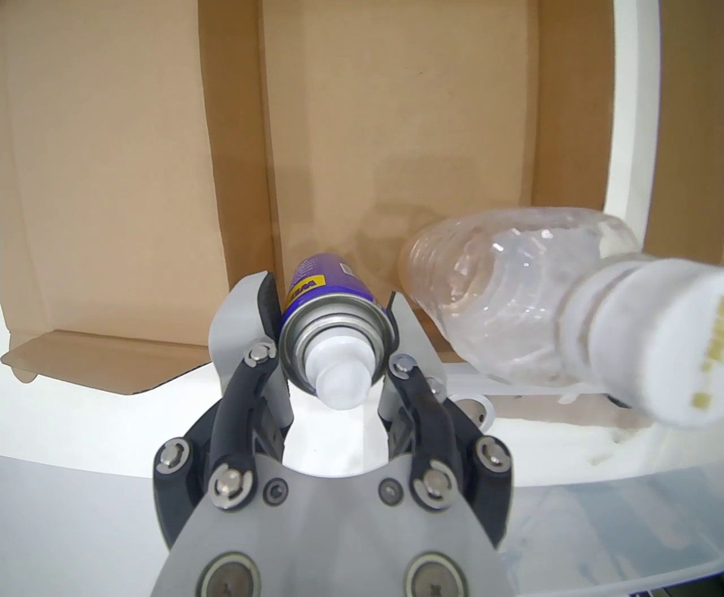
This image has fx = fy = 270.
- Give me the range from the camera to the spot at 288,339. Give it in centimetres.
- The spot at 288,339 sits 10.7 centimetres from the camera.
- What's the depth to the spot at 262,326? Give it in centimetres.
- Looking through the camera, the spot at 262,326 is about 10.7 centimetres away.
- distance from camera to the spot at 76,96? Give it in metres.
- The spot at 76,96 is at a depth of 0.163 metres.
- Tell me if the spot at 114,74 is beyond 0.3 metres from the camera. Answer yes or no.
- No.
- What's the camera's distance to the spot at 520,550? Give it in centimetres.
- Seen from the camera, the spot at 520,550 lies at a depth of 21.5 centimetres.
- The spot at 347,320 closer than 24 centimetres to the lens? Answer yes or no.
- Yes.
